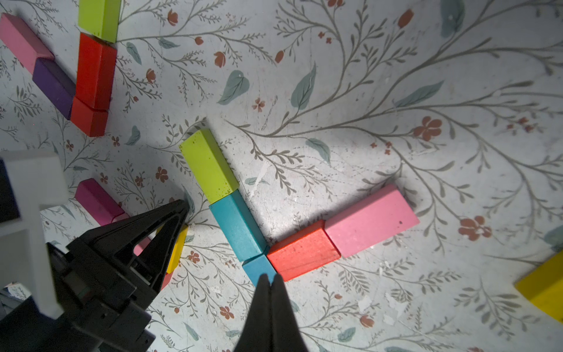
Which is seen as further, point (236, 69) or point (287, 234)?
point (287, 234)

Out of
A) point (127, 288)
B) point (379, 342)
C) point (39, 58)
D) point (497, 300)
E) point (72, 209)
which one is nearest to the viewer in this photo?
point (127, 288)

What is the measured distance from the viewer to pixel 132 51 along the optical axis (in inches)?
7.57

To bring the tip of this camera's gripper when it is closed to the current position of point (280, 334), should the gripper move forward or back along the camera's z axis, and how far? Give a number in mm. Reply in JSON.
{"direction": "back", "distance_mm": 34}

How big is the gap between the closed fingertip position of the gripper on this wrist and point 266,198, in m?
0.095

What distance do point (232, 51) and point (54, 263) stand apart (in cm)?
18.6

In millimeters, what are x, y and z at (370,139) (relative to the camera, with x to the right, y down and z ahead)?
(74, -23, 149)

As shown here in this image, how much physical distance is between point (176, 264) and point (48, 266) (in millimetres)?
135

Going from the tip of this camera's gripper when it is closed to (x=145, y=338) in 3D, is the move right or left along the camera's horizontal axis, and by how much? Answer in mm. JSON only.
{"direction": "left", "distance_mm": 88}

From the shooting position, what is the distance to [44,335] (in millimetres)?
111

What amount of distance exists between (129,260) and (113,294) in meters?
0.029

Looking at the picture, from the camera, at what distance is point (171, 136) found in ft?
0.661

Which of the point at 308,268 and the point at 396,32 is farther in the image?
the point at 308,268

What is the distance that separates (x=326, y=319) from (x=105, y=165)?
29.7cm

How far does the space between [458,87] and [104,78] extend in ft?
0.983

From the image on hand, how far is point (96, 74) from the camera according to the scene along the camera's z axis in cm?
19.3

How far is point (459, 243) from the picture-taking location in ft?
0.480

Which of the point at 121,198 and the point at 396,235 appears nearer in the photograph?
the point at 396,235

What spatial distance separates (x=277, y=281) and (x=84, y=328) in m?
0.115

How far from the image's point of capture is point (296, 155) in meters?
0.168

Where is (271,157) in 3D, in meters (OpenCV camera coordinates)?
(-0.001, -0.012, 0.175)

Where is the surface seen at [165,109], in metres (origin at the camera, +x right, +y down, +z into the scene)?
(-0.107, -0.058, 0.197)

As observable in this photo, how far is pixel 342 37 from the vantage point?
13.9 centimetres

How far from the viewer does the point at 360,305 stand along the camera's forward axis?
18.2cm

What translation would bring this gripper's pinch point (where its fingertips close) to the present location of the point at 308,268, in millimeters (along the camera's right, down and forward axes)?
(30, 28, 78)

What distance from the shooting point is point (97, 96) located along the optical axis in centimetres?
20.1

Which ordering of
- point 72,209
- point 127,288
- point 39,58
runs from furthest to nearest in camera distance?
point 72,209 → point 39,58 → point 127,288
